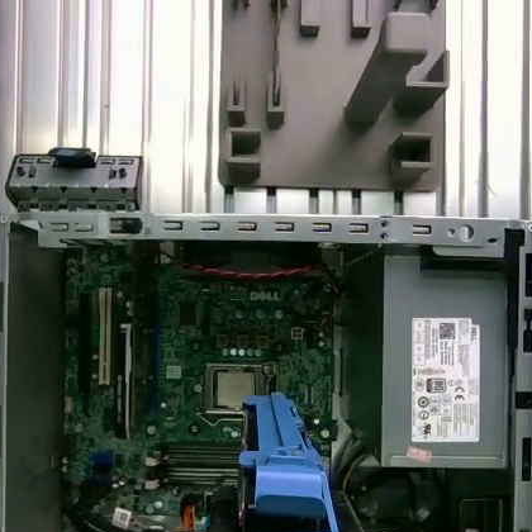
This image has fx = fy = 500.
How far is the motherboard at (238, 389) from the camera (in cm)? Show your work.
True span ≈ 24.0 cm
Edge pixels: (66, 385), (332, 392)
Span in pixels = √((332 − 66)² + (392 − 385)²) = 266 px
Depth = focal length × true span ÷ span in pixels = 500 × 24.0 ÷ 266 = 45.1 cm
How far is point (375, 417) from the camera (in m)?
0.330
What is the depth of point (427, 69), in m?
0.459
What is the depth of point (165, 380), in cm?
45.2
